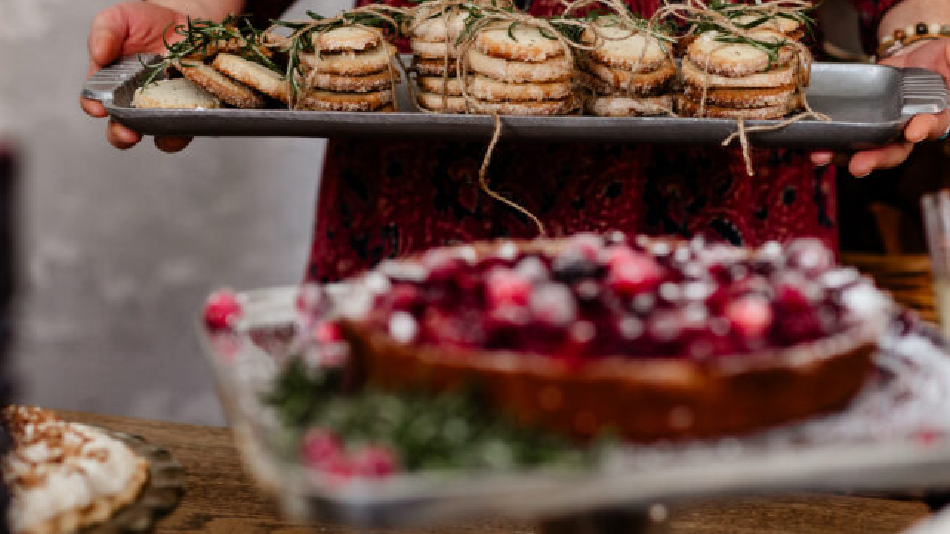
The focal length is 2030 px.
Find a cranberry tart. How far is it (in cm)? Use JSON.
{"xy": [625, 335], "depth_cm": 78.3}
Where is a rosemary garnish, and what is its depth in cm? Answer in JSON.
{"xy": [422, 425], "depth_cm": 72.4}
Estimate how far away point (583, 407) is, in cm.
75.1
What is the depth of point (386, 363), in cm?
78.3
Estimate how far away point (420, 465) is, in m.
0.710
